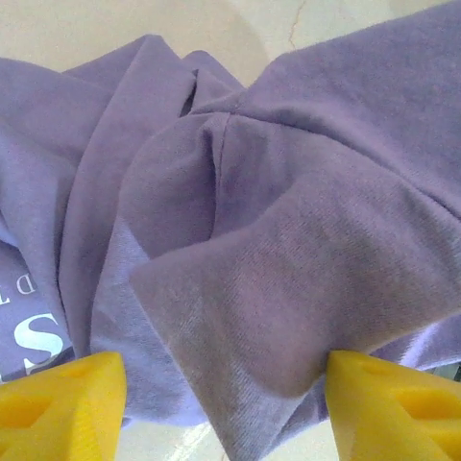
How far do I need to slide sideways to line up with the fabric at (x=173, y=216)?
left by 1.9cm
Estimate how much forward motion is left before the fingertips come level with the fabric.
5.8cm
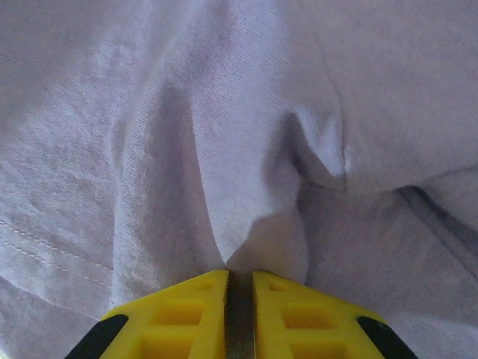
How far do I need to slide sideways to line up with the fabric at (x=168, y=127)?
left by 2.3cm
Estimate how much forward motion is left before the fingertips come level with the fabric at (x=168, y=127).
1.8cm
